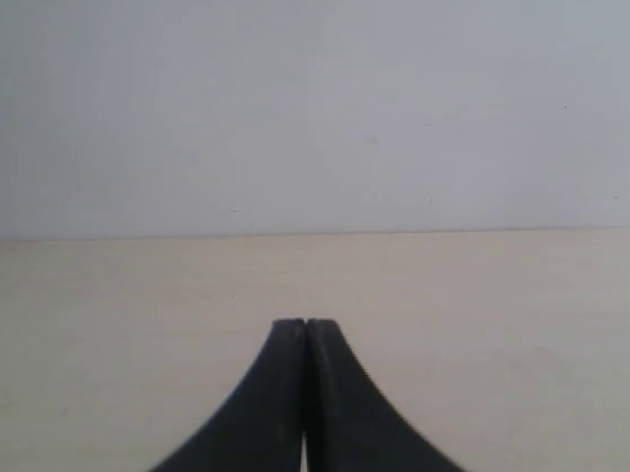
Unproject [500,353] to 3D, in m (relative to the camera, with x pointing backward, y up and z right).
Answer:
(-0.494, -0.103, 0.163)

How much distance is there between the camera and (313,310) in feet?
1.803

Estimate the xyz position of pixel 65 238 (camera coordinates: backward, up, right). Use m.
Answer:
(-0.688, -0.003, -0.312)

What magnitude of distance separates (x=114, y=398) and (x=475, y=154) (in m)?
0.490

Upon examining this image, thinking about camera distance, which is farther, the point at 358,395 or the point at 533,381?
the point at 533,381

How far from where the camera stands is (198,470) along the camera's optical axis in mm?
65

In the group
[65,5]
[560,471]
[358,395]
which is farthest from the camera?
[65,5]

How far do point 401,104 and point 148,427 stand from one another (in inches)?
17.26

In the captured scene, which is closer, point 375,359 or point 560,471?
point 560,471

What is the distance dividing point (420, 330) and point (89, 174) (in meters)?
0.421

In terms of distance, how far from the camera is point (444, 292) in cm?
58.6

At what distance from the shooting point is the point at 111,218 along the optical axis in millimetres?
681

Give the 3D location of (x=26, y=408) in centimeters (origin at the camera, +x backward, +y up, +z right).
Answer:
(-42.3, -13.1, -21.9)

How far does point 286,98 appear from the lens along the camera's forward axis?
62.6 centimetres

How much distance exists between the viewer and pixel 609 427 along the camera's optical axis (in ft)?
1.368

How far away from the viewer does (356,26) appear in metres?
0.596

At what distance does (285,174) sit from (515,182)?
294mm

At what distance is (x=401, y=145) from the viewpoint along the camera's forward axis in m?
0.668

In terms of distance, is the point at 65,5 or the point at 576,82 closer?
the point at 65,5

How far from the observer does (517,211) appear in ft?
2.389

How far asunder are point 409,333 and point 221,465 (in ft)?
1.530

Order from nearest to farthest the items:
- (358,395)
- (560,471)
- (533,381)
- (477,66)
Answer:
(358,395), (560,471), (533,381), (477,66)

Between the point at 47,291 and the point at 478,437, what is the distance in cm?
44.1
